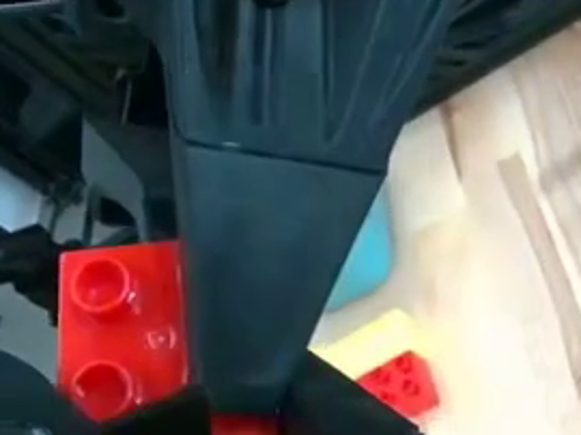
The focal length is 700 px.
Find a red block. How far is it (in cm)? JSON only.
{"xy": [399, 382], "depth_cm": 42.3}
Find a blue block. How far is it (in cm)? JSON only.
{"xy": [369, 265], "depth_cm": 48.5}
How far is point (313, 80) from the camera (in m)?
0.100
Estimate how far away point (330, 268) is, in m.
0.096
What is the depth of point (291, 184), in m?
0.096
